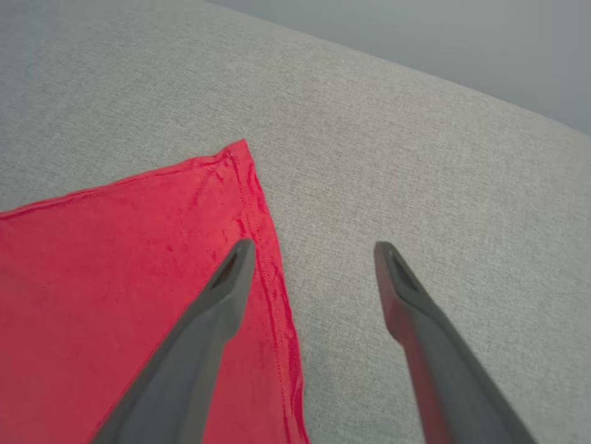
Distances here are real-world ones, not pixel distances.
<question>How far is pixel (125, 210) to pixel (325, 309)?</question>
<answer>Around 16.4 cm, point to point.</answer>
<question>Along the viewing direction, how far away is pixel (325, 309)?</question>
<answer>21.5 cm or so.</answer>
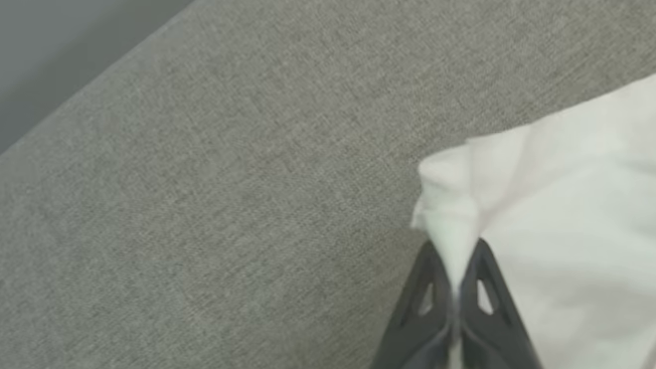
<question>How far is pixel (175, 274) to pixel (187, 45)?</question>
<answer>Around 8.9 cm, point to point.</answer>
<question>Along the viewing direction, how far away is pixel (281, 36)?</question>
<answer>19.1 cm or so.</answer>
